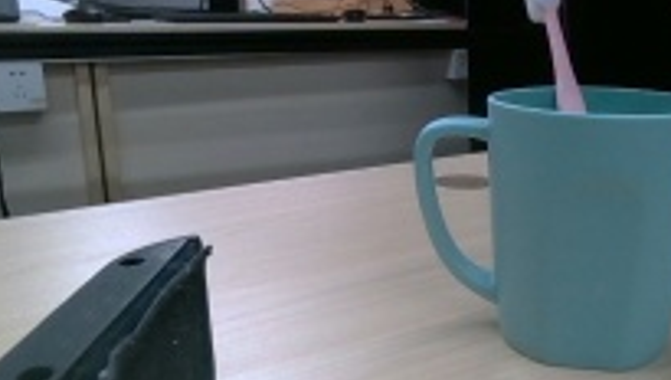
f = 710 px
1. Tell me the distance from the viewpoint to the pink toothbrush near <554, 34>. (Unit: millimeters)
It's roughly 314 mm from the lens.
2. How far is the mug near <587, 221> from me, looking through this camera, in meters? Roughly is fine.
I'd estimate 0.24 m.
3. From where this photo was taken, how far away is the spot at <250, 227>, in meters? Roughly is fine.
Estimated at 0.46 m.
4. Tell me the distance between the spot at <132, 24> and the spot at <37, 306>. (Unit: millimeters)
I get 988 mm.
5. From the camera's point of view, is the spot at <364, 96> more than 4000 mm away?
No.
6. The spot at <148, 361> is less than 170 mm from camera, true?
Yes.
